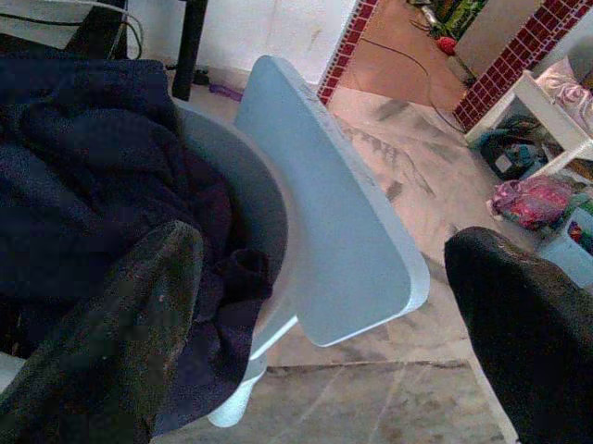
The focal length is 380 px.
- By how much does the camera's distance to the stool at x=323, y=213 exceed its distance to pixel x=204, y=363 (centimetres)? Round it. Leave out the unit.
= 19
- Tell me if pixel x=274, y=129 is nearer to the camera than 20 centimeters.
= Nope
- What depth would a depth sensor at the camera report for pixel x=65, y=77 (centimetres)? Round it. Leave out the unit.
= 36
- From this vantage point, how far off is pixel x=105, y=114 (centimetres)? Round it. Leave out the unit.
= 37
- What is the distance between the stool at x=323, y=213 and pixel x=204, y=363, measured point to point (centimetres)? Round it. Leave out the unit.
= 23
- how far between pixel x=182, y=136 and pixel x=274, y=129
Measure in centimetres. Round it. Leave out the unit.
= 12
